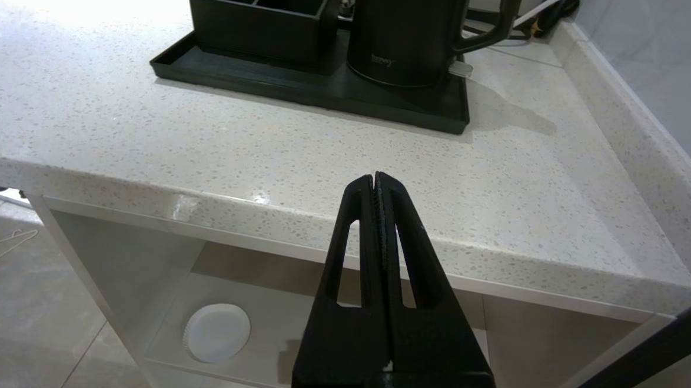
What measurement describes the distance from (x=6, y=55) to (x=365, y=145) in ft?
1.388

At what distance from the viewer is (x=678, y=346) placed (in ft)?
1.045

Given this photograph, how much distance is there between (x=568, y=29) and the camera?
1.909ft

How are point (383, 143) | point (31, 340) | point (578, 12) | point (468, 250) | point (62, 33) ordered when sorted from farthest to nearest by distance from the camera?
1. point (31, 340)
2. point (578, 12)
3. point (62, 33)
4. point (383, 143)
5. point (468, 250)

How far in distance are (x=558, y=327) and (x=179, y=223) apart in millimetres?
448

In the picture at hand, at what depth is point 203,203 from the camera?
29.5cm

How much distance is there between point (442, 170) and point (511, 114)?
157 millimetres

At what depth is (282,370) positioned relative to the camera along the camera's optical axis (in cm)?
61.2

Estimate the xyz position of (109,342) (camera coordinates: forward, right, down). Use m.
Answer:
(1.072, -0.684, 0.430)

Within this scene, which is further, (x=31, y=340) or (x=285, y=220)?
(x=31, y=340)

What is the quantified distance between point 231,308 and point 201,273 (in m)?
0.102

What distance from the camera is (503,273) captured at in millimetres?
303

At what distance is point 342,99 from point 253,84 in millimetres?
97

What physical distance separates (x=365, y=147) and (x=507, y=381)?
0.453 metres

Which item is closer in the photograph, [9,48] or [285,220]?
[285,220]

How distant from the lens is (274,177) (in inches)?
12.50

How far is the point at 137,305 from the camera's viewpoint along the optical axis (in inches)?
21.47

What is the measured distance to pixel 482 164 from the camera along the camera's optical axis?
0.369 meters

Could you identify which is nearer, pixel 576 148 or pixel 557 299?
pixel 557 299

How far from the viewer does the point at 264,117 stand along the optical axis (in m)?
0.384

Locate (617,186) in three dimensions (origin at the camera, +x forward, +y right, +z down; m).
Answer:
(0.370, 0.270, -0.007)

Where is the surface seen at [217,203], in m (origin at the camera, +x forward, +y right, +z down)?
(0.294, -0.099, 0.007)

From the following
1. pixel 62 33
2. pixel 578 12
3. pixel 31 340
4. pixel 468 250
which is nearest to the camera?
pixel 468 250
